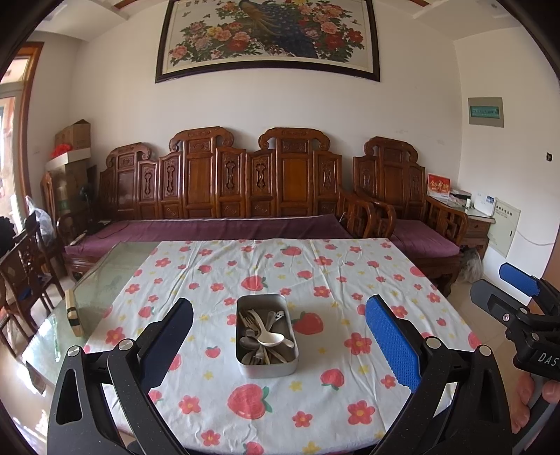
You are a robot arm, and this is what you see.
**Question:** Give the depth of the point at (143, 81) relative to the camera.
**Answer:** Approx. 1176 millimetres

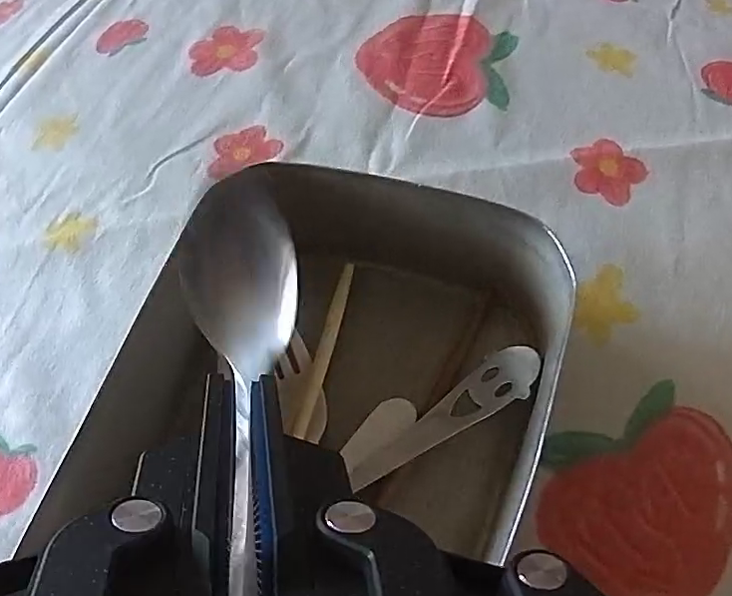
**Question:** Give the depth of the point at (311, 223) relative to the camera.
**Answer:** Approx. 219 millimetres

